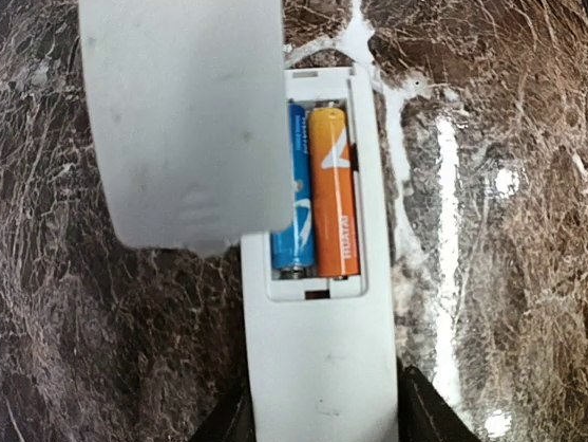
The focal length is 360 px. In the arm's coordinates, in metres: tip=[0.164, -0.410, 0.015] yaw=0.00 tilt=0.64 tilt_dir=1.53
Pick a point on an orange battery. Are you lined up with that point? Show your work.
Orange battery: at (335, 221)
Where the gripper would land if it went straight down: (331, 386)
Gap right in the picture ≈ 0.001 m
Gap up in the picture ≈ 0.045 m
Picture right, in the arm's axes = (cos(yaw), sin(yaw)) = (cos(0.00), sin(0.00)) = (1.000, 0.000)
Picture up, in the arm's axes = (-sin(yaw), cos(yaw)) = (0.000, 1.000)
Move = gap right * picture right + gap up * picture up = 0.001 * (1.000, 0.000) + 0.045 * (0.000, 1.000) = (0.001, 0.045) m
Goal = tip + move = (0.164, -0.410) + (0.001, 0.045) = (0.165, -0.365) m
Length of the move = sqrt(0.001^2 + 0.045^2) = 0.045 m
Lined up (within 0.02 m)? 0.045 >= 0.02, so no
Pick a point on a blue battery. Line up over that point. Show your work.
Blue battery: at (292, 245)
Where the gripper would land if it went straight down: (331, 386)
Gap right in the picture ≈ -0.009 m
Gap up in the picture ≈ 0.039 m
Picture right, in the arm's axes = (cos(yaw), sin(yaw)) = (cos(0.00), sin(0.00)) = (1.000, 0.000)
Picture up, in the arm's axes = (-sin(yaw), cos(yaw)) = (0.000, 1.000)
Move = gap right * picture right + gap up * picture up = -0.009 * (1.000, 0.000) + 0.039 * (0.000, 1.000) = (-0.009, 0.039) m
Goal = tip + move = (0.164, -0.410) + (-0.009, 0.039) = (0.155, -0.371) m
Length of the move = sqrt((-0.009)^2 + 0.039^2) = 0.040 m
Already lined up (within 0.02 m)? 0.040 >= 0.02, so no
